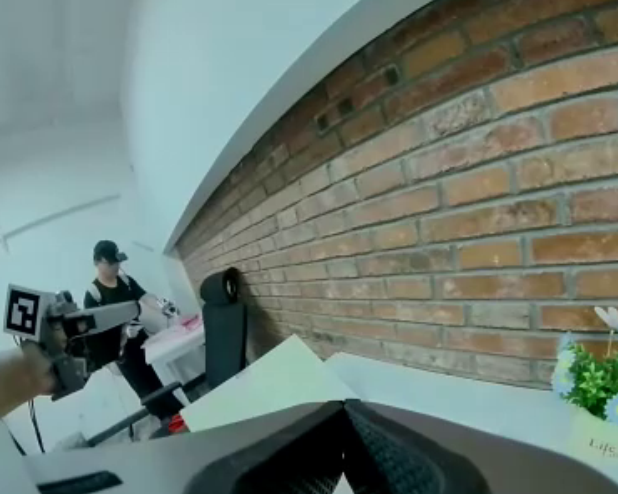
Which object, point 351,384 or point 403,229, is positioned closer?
point 403,229

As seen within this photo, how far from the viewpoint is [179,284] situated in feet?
8.09

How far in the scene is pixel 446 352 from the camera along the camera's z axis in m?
0.47

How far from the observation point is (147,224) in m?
2.39

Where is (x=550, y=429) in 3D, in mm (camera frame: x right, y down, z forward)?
(378, 284, 230)

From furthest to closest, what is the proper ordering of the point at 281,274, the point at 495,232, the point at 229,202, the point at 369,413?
the point at 229,202
the point at 281,274
the point at 495,232
the point at 369,413

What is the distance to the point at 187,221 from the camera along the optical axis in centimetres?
146.6

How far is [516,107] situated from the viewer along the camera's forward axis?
275mm

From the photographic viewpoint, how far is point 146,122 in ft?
4.39

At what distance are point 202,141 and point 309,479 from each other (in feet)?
2.85

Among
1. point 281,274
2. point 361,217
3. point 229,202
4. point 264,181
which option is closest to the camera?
point 361,217

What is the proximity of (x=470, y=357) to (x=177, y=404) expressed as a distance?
1551 mm

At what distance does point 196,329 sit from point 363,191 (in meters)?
1.65

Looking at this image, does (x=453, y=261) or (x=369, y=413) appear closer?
(x=369, y=413)

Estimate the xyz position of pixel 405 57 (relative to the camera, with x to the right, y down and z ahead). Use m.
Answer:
(0.156, -0.340, 0.381)

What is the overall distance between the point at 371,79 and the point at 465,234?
34.3cm

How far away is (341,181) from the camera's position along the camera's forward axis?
0.58m

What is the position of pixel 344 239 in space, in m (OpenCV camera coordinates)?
(0.088, -0.019, 0.626)

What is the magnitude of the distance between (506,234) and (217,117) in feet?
2.32

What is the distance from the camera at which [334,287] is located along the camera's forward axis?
27.95 inches

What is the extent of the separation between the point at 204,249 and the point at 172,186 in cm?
53.5

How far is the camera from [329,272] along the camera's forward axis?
2.326 feet

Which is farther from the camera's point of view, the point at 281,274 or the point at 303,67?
the point at 281,274
